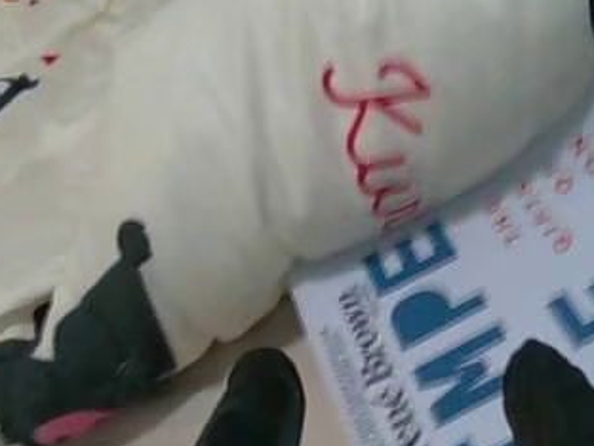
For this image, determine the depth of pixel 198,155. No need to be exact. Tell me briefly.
Roughly 31 centimetres.
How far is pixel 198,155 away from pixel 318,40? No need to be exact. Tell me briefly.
Around 6 centimetres.
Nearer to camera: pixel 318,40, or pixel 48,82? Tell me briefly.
Closer: pixel 318,40
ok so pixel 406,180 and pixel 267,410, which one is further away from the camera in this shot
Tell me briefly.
I think pixel 406,180.
